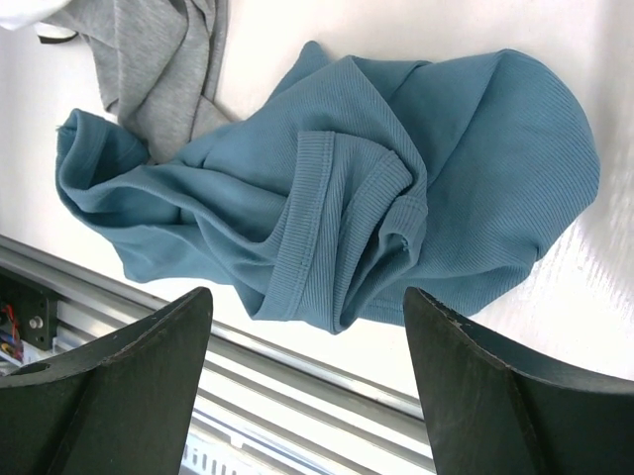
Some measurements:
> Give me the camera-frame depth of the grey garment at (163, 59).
26.2 cm
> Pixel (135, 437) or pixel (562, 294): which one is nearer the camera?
Pixel (135, 437)
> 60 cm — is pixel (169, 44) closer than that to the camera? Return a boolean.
True
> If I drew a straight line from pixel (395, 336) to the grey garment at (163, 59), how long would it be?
24.6 cm
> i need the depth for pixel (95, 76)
33.4 cm
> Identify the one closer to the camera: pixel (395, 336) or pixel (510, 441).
Pixel (510, 441)
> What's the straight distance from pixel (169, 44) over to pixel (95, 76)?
12.3 cm
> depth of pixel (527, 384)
6.4 cm
